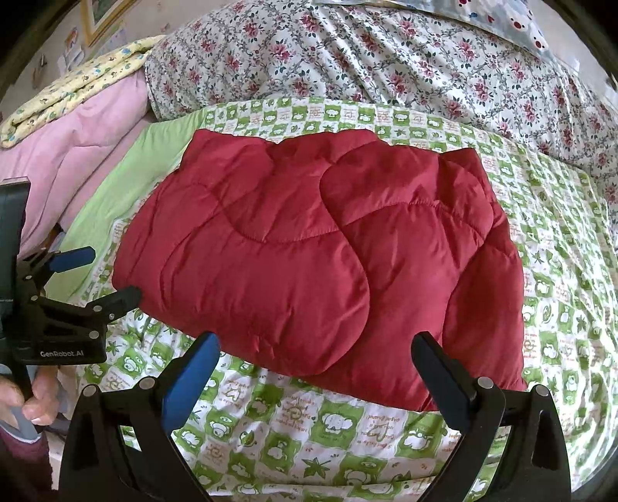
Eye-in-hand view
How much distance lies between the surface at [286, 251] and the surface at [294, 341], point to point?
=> around 7.1 centimetres
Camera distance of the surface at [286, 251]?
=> around 19.0 centimetres
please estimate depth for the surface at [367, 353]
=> around 15.2 centimetres
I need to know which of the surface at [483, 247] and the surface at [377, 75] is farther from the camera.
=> the surface at [377, 75]
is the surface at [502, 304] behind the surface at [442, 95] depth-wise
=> no
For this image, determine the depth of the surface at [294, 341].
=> around 16.4 centimetres
